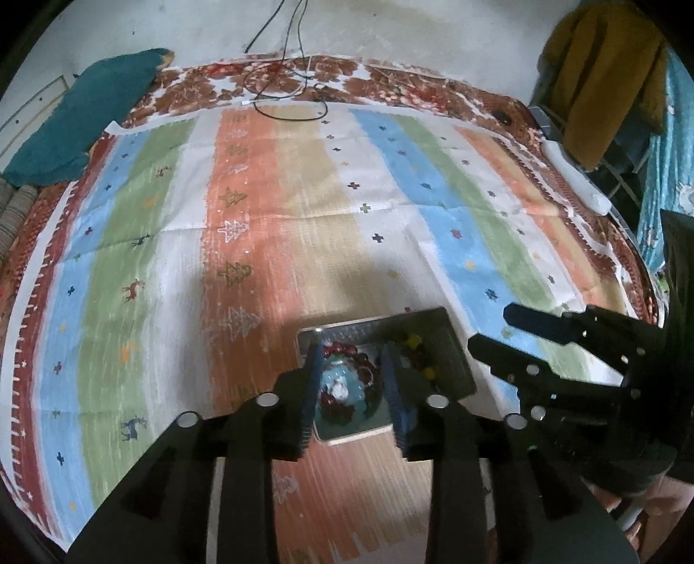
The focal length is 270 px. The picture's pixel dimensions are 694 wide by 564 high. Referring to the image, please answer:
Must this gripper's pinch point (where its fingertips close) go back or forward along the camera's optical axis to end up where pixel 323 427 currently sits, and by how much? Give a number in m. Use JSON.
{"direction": "forward", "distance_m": 0.091}

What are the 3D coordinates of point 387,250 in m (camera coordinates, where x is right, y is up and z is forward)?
(0.048, 0.047, 0.353)

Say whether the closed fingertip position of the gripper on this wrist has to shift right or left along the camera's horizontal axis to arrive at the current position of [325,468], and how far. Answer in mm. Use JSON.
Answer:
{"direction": "left", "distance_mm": 23}

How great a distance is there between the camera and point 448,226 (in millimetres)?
405

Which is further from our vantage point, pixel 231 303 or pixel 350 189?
pixel 350 189

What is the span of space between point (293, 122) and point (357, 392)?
21.30 inches

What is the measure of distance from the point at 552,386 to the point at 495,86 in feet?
4.57

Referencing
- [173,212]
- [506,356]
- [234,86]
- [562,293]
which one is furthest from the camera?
[234,86]

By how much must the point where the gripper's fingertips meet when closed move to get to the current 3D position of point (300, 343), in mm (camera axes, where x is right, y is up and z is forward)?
(-40, -10, 72)

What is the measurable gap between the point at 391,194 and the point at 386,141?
199mm

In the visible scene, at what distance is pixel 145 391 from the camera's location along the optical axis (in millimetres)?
192

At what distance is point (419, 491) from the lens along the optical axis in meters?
0.19

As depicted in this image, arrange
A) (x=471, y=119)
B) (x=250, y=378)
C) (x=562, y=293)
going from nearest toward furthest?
1. (x=250, y=378)
2. (x=562, y=293)
3. (x=471, y=119)

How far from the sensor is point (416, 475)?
20.4 centimetres

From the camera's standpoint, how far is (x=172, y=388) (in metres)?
0.20

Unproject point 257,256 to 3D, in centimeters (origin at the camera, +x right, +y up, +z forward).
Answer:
(-11.3, 3.6, 30.6)

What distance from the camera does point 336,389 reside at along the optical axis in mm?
242

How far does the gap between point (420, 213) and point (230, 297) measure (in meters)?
0.30

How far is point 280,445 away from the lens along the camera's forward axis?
6.5 cm

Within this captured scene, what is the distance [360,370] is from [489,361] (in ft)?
0.47

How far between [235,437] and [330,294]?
24.5 cm

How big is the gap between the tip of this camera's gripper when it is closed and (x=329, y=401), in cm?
12.9

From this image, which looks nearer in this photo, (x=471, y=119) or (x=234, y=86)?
(x=234, y=86)

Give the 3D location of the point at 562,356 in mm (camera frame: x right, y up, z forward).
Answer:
(330, -110, 312)

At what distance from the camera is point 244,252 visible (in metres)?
0.30

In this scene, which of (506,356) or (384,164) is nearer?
(506,356)

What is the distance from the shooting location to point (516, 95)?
0.89m
